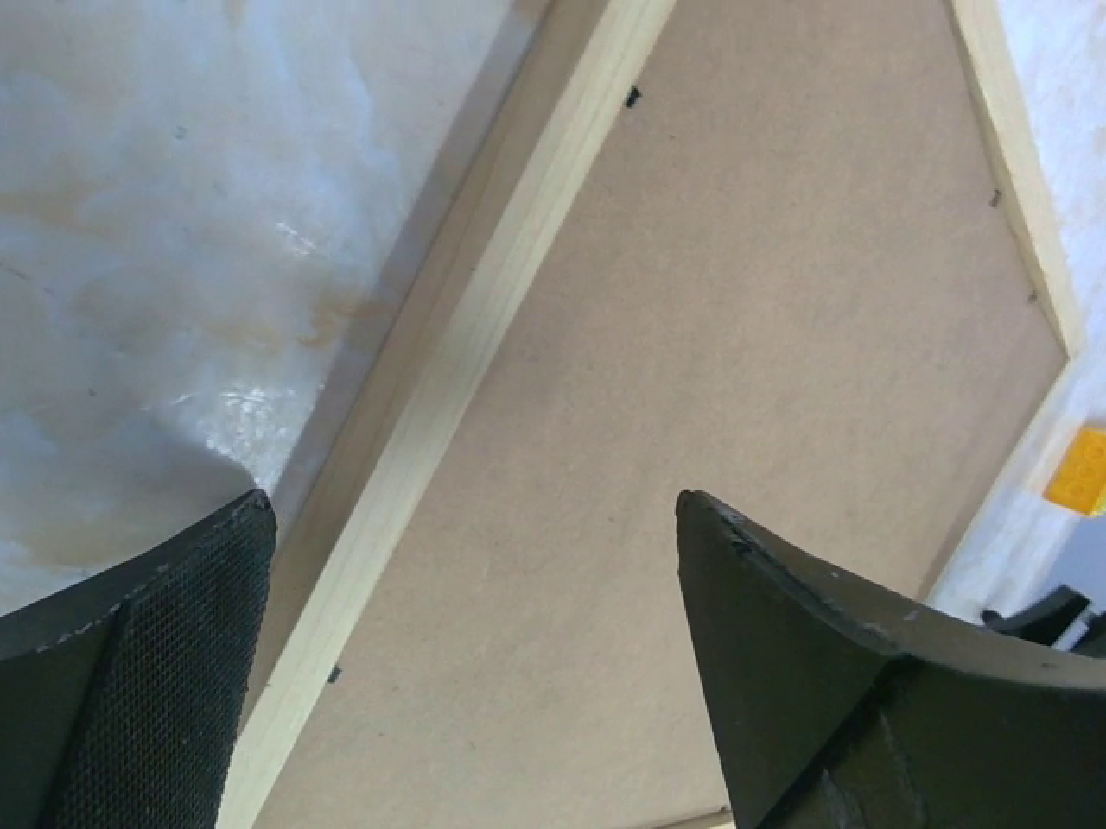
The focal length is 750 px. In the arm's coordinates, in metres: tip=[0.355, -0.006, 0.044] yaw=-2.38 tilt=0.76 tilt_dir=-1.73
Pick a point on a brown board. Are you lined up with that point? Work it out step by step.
Brown board: pixel (781, 349)
Going straight down, the gripper lands at: (420, 472)
Error right in the image ≈ 0.144 m
Error up in the image ≈ -0.003 m
Image right, in the arm's axes = (cos(yaw), sin(yaw)) = (cos(-2.38), sin(-2.38)) = (-0.724, -0.690)
Image up, in the arm's axes = (-sin(yaw), cos(yaw)) = (0.690, -0.724)
Move = error right · image right + error up · image up = 0.144 · (-0.724, -0.690) + (-0.003) · (0.690, -0.724) = (-0.106, -0.097) m
New position = tip + move = (0.355, -0.006) + (-0.106, -0.097) = (0.249, -0.103) m
Distance to move = √((-0.106)² + (-0.097)²) = 0.144 m
Lined up (within 0.02 m)? 0.144 ≥ 0.02, so no
